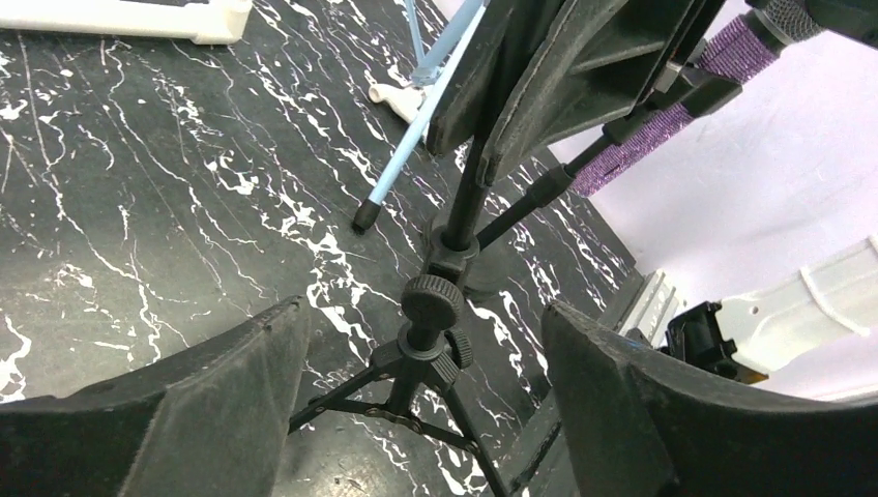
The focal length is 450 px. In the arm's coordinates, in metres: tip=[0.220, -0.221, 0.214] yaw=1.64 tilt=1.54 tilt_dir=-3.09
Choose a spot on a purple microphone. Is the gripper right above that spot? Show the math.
Purple microphone: pixel (741, 51)
Going straight down, the gripper lands at: (423, 305)
Error right in the picture ≈ 0.189 m
Error up in the picture ≈ 0.217 m
Picture right, in the arm's axes = (cos(yaw), sin(yaw)) = (cos(1.64), sin(1.64)) = (-0.069, 0.998)
Picture up, in the arm's axes = (-sin(yaw), cos(yaw)) = (-0.998, -0.069)
Move = error right × picture right + error up × picture up = 0.189 × (-0.069, 0.998) + 0.217 × (-0.998, -0.069) = (-0.230, 0.174) m
Goal = tip + move = (0.220, -0.221) + (-0.230, 0.174) = (-0.010, -0.047) m
Length of the move = √((-0.230)² + 0.174²) = 0.288 m
Lined up (within 0.02 m)? 0.288 ≥ 0.02, so no
